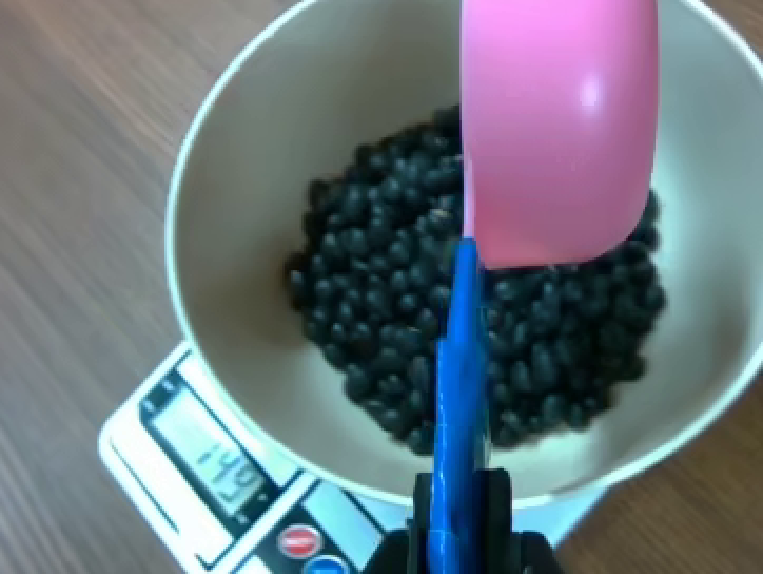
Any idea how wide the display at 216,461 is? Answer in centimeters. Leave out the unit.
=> 2.0
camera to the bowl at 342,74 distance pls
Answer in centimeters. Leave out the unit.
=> 22.6
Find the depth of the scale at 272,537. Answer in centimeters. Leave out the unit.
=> 23.6
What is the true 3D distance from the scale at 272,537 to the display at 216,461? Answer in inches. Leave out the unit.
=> 1.4
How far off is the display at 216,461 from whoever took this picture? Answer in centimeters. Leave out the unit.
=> 24.9
